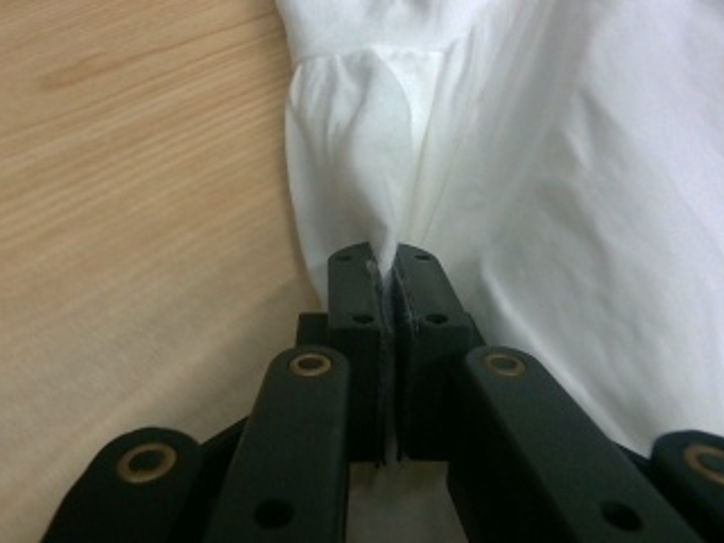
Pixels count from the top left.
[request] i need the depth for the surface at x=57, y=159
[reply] The camera is 12.7 cm from the surface at x=57, y=159.
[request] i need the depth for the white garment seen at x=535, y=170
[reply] The camera is 13.3 cm from the white garment seen at x=535, y=170.
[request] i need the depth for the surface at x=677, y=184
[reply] The camera is 13.1 cm from the surface at x=677, y=184.
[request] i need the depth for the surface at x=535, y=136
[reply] The camera is 13.9 cm from the surface at x=535, y=136.
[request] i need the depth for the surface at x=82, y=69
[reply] The camera is 14.0 cm from the surface at x=82, y=69.
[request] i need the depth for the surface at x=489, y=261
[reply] The camera is 11.8 cm from the surface at x=489, y=261.
